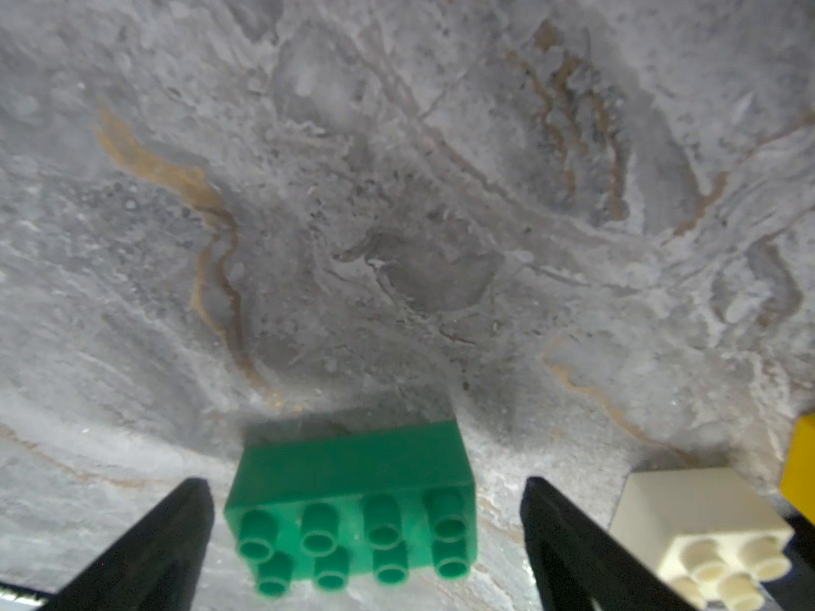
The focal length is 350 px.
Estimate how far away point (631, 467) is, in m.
0.113
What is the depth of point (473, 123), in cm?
7.1
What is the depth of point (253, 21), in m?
0.063
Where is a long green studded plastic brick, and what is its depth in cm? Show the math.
Position in the image: (350, 460)
Endpoints: (227, 521), (475, 496)
Size in the image = √((475 - 227)² + (521 - 496)²) = 249 px
Physical size ≈ 6.4 cm
Distance from the camera = focal length × physical size / size in the image = 350 × 6.4 / 249 = 9.0 cm
